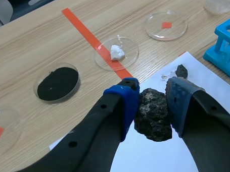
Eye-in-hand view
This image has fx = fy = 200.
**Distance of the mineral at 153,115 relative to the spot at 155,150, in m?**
0.17m

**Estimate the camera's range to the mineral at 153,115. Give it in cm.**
13cm

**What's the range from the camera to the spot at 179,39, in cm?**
40cm

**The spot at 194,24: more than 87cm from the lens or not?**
no

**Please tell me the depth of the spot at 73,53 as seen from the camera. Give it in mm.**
438mm

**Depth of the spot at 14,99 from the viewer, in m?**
0.40m

